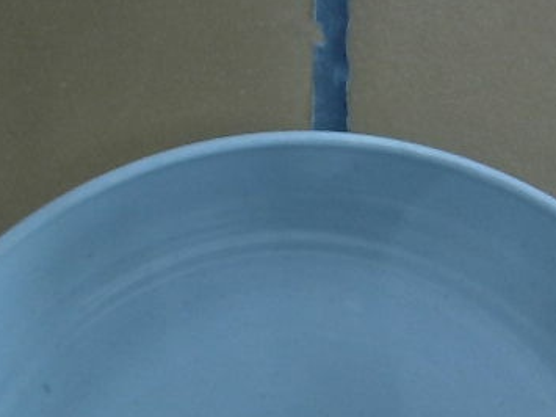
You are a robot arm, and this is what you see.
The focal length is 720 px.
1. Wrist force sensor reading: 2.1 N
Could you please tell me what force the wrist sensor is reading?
The wrist force sensor is reading 2.1 N.
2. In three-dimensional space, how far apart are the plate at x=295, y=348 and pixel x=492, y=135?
3.0 inches
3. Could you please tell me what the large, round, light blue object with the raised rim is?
A plate or shallow bowl
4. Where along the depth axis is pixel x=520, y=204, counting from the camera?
6.6 inches
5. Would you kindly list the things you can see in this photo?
There is a round blue dish on a brownish surface with a narrow blue strip behind it.
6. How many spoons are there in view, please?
None
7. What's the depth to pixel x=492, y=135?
7.6 inches
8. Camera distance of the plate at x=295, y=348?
6.8 inches
